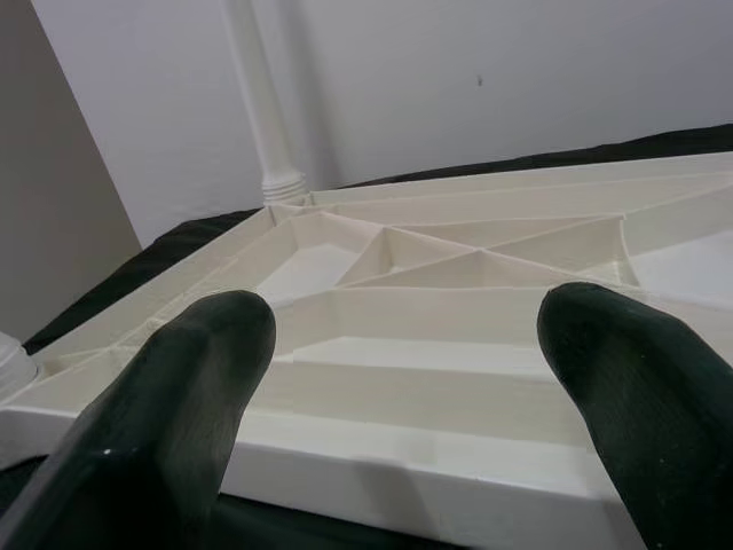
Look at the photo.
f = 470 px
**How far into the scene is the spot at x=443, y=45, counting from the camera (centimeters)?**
I'd say 54.7 centimeters.

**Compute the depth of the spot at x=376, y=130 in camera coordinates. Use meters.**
That's 0.599 meters.

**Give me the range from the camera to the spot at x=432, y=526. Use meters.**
0.160 meters from the camera.

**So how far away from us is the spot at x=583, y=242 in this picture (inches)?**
The depth is 11.5 inches.

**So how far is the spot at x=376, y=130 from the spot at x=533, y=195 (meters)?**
That's roughly 0.288 meters.

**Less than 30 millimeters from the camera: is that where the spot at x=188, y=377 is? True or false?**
False

